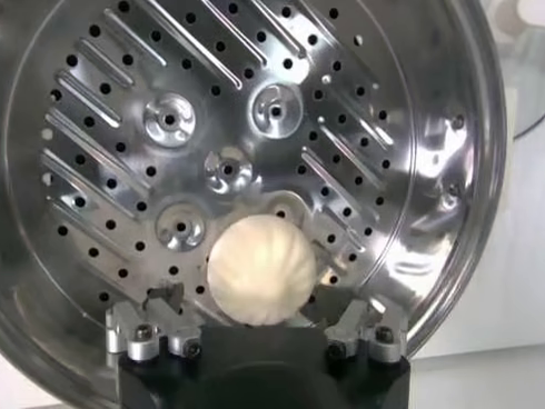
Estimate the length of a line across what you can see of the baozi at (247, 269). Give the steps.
Physical span ≈ 7.3 cm
Opposite edges: (207, 269), (317, 269)
Span in pixels = 317 - 207 = 110 px
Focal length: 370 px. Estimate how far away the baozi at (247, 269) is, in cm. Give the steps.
Distance from the camera = focal length × physical span / span in pixels = 370 × 7.3 / 110 = 24.6 cm
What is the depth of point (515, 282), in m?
0.519
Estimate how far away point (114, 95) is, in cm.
23.0
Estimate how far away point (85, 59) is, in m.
0.222
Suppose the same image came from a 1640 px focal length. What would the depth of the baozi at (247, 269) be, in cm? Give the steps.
Distance from the camera = focal length × physical span / span in pixels = 1640 × 7.3 / 110 = 108.8 cm
